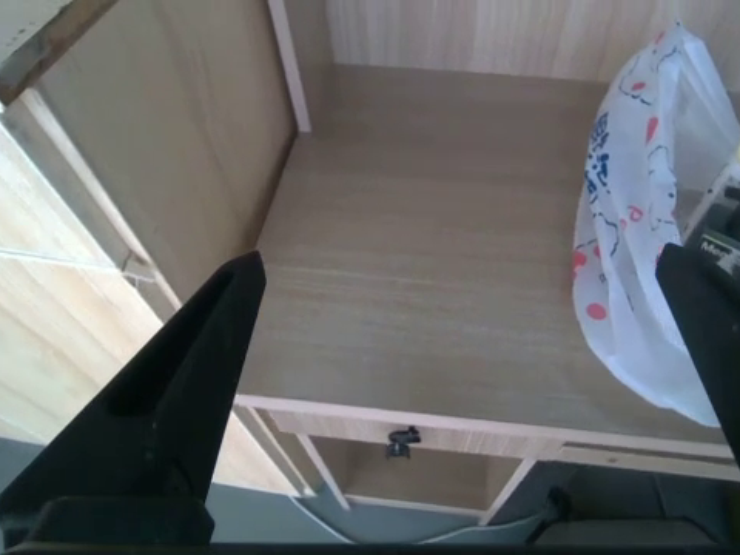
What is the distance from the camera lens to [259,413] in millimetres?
652

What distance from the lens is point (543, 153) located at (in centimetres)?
57.2

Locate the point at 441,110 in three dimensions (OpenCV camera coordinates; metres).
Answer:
(0.086, -0.202, 0.621)

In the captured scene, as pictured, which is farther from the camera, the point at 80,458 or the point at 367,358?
the point at 367,358

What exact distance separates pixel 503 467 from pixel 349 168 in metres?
0.479

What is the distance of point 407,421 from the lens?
420 mm

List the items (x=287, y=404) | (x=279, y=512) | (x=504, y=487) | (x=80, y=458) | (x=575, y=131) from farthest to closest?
1. (x=279, y=512)
2. (x=504, y=487)
3. (x=575, y=131)
4. (x=287, y=404)
5. (x=80, y=458)

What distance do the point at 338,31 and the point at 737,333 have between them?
64.2 cm

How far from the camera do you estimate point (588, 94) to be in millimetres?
627

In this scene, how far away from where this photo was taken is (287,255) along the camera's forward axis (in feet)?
1.652

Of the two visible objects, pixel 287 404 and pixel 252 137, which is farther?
pixel 252 137

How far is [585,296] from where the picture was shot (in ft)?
1.368

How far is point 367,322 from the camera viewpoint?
17.89 inches

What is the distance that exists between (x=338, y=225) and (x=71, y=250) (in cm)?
23.6

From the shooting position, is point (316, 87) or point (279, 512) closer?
point (316, 87)

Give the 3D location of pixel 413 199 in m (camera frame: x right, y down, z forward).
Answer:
(0.045, -0.081, 0.538)

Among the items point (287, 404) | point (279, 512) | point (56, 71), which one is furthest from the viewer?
point (279, 512)

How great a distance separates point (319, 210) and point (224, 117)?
0.128 metres

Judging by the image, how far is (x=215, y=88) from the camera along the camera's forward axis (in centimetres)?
43.4

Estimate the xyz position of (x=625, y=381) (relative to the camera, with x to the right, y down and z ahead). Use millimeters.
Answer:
(193, 79, 375)

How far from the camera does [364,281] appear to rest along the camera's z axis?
48.1 cm

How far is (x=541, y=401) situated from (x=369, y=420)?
0.151 m

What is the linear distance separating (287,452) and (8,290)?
0.468 meters
